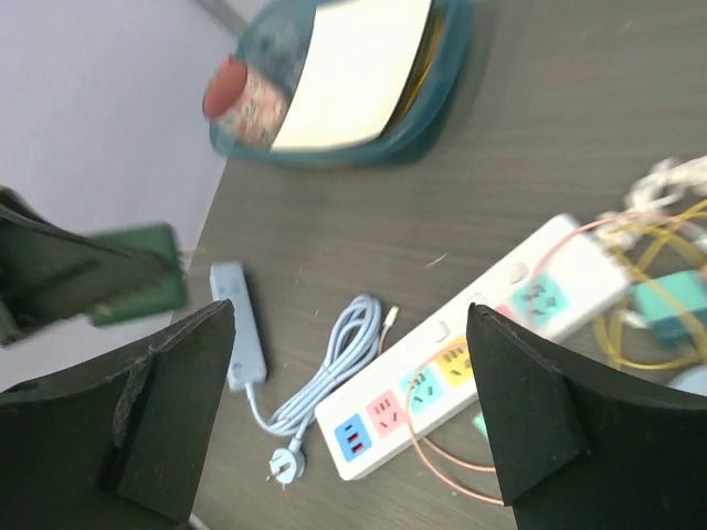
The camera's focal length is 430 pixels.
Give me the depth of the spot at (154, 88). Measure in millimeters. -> 671 millimeters
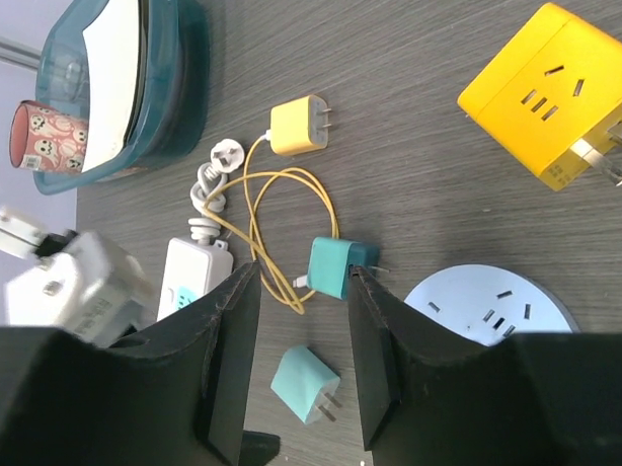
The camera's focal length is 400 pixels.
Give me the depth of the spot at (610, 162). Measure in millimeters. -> 202 millimeters
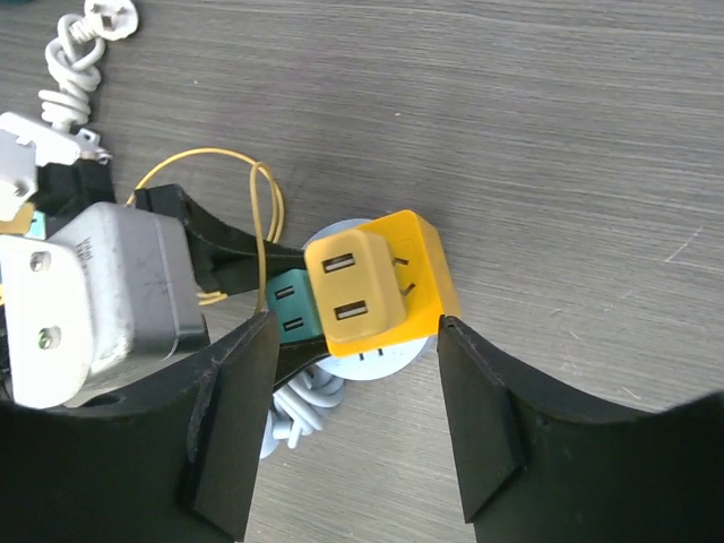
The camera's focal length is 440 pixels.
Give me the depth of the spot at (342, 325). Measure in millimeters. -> 195 millimeters
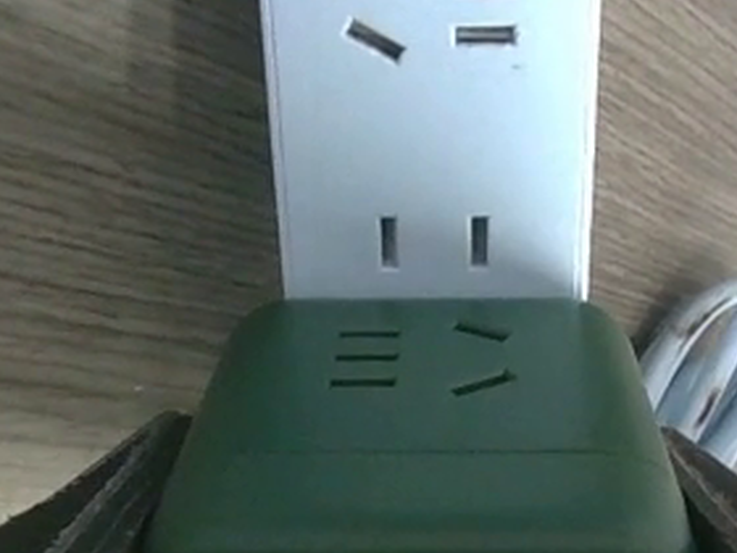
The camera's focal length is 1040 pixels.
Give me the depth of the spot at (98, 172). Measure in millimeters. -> 153 millimeters
